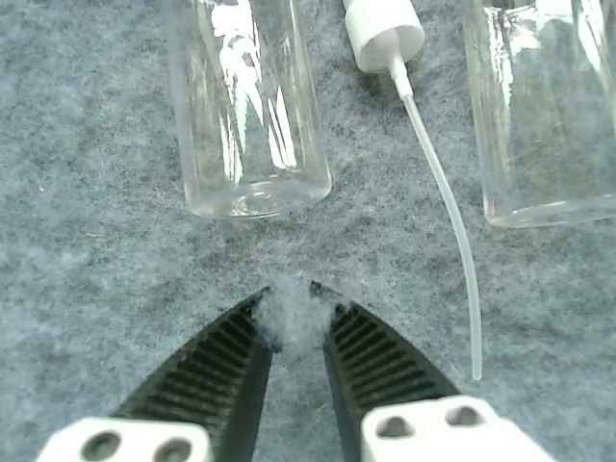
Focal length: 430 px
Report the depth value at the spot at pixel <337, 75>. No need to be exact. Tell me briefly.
Depth: 152 mm.
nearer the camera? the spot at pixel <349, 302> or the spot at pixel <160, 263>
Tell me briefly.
The nearer one is the spot at pixel <349, 302>.
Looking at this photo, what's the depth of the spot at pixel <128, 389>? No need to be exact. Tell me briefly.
About 139 mm from the camera.
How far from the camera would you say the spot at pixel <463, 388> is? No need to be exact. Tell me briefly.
It's about 135 mm away.
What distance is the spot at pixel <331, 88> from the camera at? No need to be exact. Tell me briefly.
Roughly 151 mm from the viewpoint.
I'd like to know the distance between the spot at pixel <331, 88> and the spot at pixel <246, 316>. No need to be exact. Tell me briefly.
84 mm or so.
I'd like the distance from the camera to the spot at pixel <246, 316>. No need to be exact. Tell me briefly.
It's roughly 118 mm from the lens.
